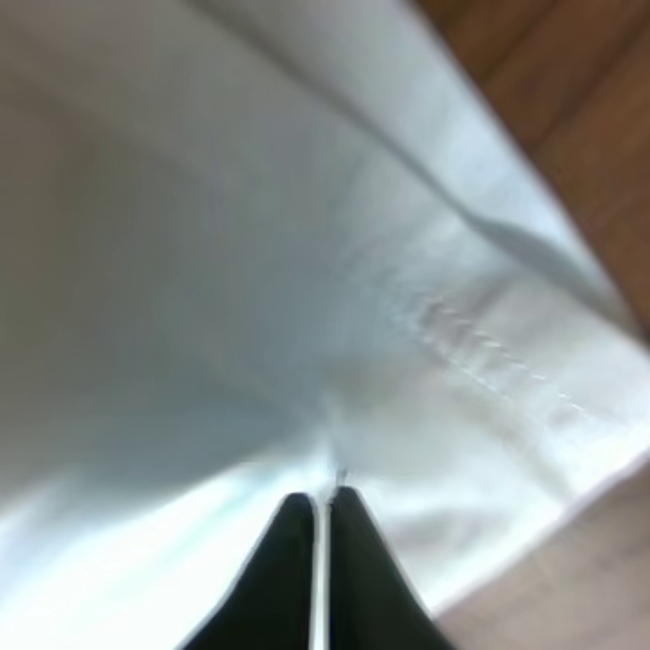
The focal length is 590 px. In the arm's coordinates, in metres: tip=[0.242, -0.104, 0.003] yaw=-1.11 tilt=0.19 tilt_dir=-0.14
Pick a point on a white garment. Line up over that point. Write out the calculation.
White garment: at (148, 295)
Spot straight below the gripper: (311, 484)
Gap right in the image ≈ -0.027 m
Gap up in the image ≈ 0.037 m
Image right, in the arm's axes = (cos(yaw), sin(yaw)) = (cos(-1.11), sin(-1.11)) = (0.445, -0.896)
Image up, in the arm's axes = (-sin(yaw), cos(yaw)) = (0.896, 0.445)
Move = gap right * image right + gap up * image up = -0.027 * (0.445, -0.896) + 0.037 * (0.896, 0.445) = (0.021, 0.041) m
Target = tip + move = (0.242, -0.104) + (0.021, 0.041) = (0.263, -0.063) m
Length of the move = sqrt(0.021^2 + 0.041^2) = 0.046 m
Already lined up (within 0.02 m)? 0.046 >= 0.02, so no
